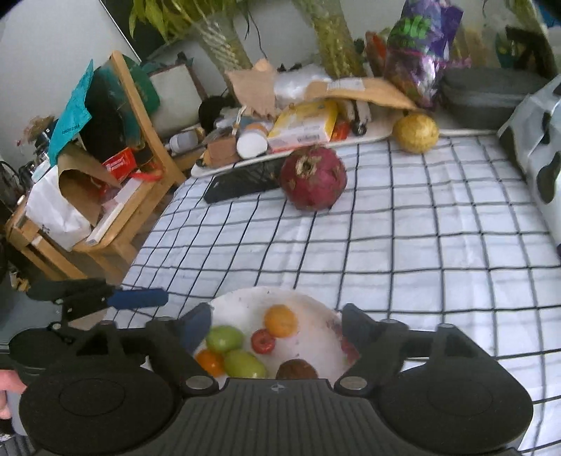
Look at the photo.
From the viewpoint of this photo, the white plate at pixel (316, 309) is 20.0 cm away.
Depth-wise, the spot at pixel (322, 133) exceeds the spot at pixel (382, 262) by 15.3 cm.
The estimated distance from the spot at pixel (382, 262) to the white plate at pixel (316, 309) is 8.2 cm.
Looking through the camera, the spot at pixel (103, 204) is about 74.5 cm away.
